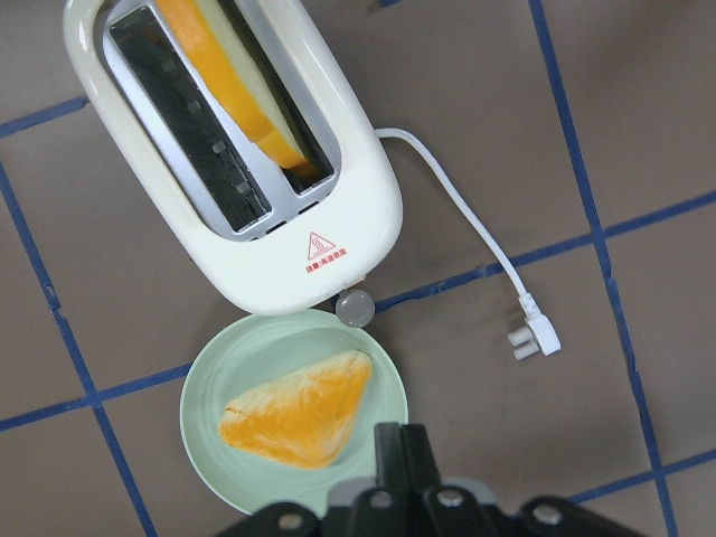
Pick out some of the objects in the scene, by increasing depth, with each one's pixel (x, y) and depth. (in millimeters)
bread slice: [206, 37], 207 mm
white toaster: [242, 126], 229 mm
bread slice: [304, 417], 426 mm
green plate: [252, 350], 460 mm

